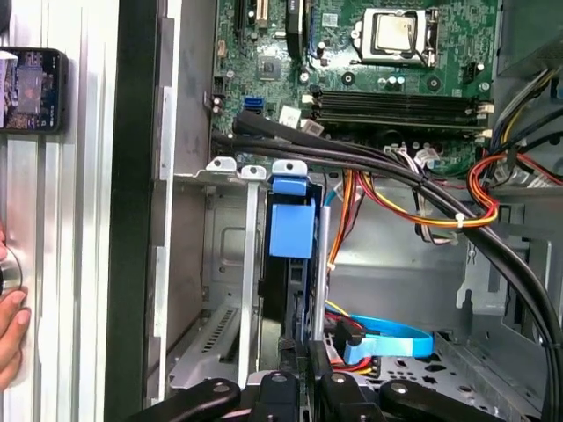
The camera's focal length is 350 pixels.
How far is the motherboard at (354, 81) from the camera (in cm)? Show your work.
True span ≈ 24.2 cm
Opposite edges: (215, 75), (492, 87)
Span in the image = √((492 − 215)² + (87 − 75)²) = 277 px
Depth = focal length × true span ÷ span in the image = 350 × 24.2 ÷ 277 = 30.6 cm
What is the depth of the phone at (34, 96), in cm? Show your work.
True span ≈ 7.9 cm
Opposite edges: (34, 48), (34, 134)
Span in the image = 134 − 48 = 86 px
Depth = focal length × true span ÷ span in the image = 350 × 7.9 ÷ 86 = 32.2 cm
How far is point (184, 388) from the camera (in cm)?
17.7
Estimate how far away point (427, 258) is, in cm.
32.5
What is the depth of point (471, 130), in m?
0.272
